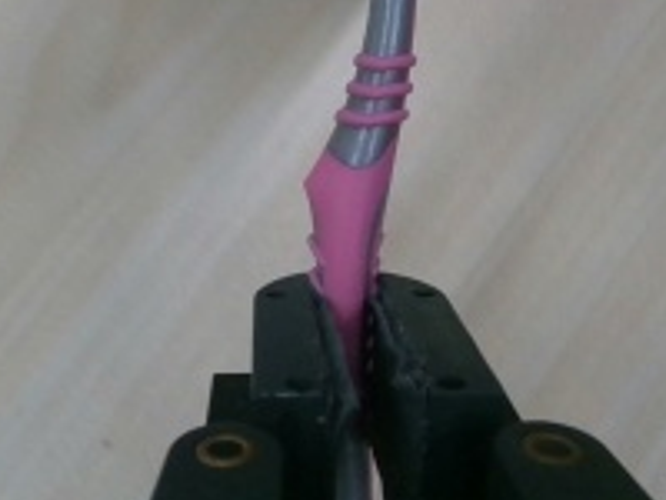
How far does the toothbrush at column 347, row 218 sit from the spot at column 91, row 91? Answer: Approximately 0.123m
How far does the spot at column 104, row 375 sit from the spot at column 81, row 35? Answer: Approximately 0.093m
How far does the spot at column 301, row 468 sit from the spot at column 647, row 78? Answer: Approximately 0.155m
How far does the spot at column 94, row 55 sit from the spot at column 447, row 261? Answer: Approximately 0.110m
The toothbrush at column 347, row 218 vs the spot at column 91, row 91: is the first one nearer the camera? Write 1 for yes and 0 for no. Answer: 1
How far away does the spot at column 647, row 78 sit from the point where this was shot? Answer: Approximately 0.189m
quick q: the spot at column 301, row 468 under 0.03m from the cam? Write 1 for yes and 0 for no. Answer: 0
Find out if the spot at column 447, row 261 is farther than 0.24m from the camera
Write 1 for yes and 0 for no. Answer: 0
